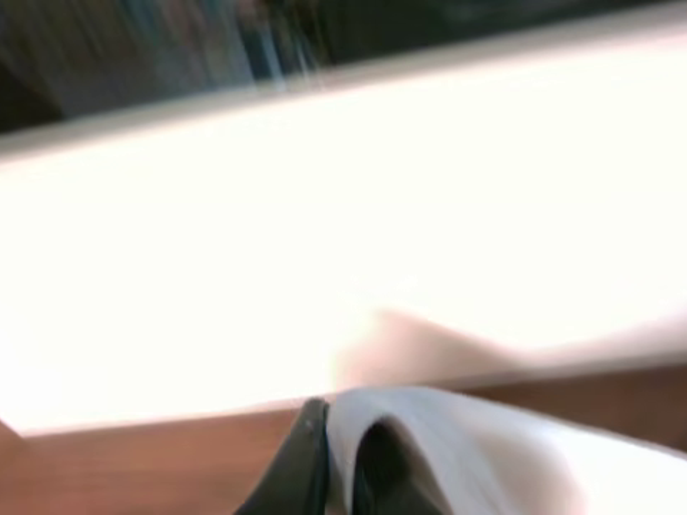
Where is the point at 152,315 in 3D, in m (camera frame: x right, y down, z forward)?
(-0.201, 0.061, 0.486)

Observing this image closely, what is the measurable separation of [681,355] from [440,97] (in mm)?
453

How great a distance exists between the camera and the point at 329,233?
418 mm

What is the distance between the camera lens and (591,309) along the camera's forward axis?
1.608 feet

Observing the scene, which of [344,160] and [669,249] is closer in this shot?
[344,160]

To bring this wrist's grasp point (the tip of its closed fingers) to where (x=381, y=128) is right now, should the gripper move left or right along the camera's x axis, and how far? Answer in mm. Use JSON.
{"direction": "right", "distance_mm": 30}

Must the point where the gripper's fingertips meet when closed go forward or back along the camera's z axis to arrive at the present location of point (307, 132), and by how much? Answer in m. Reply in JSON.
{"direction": "forward", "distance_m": 0.260}

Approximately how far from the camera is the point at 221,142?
35.9 cm

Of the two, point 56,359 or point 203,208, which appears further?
point 56,359

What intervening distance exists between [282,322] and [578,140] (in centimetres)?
32.5

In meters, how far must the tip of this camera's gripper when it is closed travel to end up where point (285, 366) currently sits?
0.470

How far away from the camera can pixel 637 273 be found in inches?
18.00

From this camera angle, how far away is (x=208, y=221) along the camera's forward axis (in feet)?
1.334

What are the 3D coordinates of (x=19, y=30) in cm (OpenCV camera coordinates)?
(-23.7, -16.6, 33.4)

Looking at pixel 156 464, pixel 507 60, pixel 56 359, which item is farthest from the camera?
pixel 156 464

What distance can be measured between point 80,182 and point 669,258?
1.759ft

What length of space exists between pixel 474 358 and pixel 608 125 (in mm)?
296

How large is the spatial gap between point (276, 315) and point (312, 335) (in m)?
0.049

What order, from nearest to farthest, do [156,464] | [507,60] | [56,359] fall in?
[507,60]
[56,359]
[156,464]

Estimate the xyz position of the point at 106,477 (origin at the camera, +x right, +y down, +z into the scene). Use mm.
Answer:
(-295, 274, 571)

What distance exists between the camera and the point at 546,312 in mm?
493

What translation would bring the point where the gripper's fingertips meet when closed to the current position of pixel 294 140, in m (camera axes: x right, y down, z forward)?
(-0.037, -0.124, 0.265)

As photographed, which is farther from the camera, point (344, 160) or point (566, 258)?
point (566, 258)

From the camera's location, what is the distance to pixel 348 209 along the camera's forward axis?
40.1cm

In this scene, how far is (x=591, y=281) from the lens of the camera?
0.462 m

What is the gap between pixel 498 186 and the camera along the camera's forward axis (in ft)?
1.270

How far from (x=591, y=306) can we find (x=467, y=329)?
0.130m
